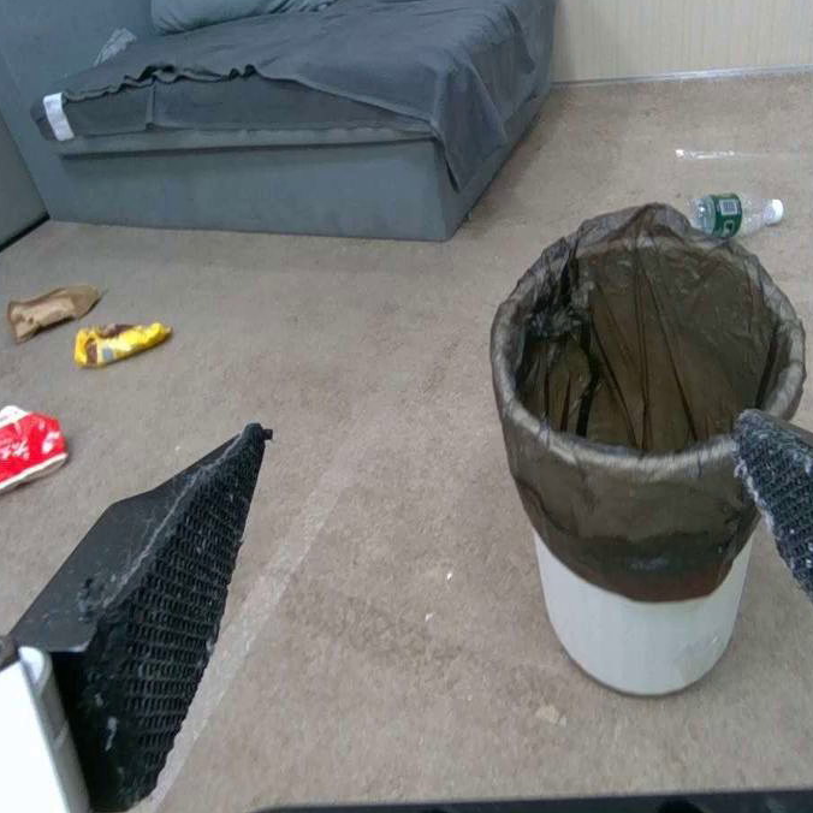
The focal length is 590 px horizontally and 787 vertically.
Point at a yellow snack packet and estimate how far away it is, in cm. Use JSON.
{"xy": [106, 343], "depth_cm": 108.5}
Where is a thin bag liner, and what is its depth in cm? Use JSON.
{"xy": [644, 331], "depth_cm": 55.8}
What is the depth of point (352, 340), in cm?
94.7
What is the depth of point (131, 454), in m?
0.87
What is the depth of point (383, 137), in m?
1.07
